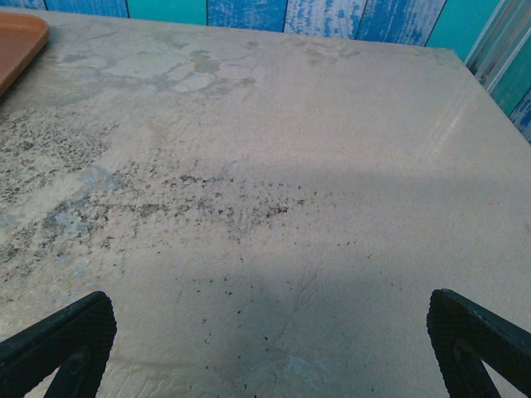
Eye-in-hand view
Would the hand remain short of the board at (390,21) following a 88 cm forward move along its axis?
nope
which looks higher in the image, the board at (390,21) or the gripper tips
the board at (390,21)
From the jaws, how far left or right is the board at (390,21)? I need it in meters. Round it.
right by 0.15 m
